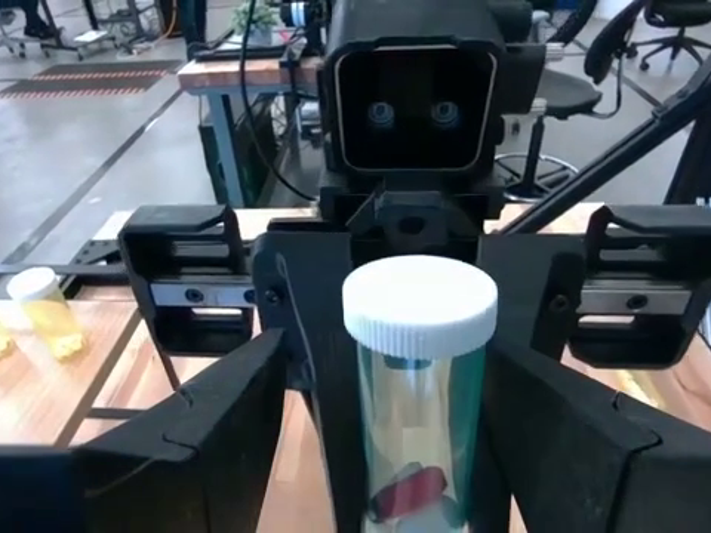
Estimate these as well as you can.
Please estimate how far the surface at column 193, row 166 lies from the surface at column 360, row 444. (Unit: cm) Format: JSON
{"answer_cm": 289.9}

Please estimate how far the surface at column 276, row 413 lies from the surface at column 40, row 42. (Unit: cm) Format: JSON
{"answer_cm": 623.5}

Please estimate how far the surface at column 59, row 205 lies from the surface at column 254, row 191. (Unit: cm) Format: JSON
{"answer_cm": 128.7}

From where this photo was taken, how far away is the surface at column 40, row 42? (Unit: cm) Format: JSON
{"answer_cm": 487.3}

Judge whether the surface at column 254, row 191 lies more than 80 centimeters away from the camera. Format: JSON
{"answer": true}

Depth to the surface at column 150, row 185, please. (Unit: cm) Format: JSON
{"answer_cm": 261.2}

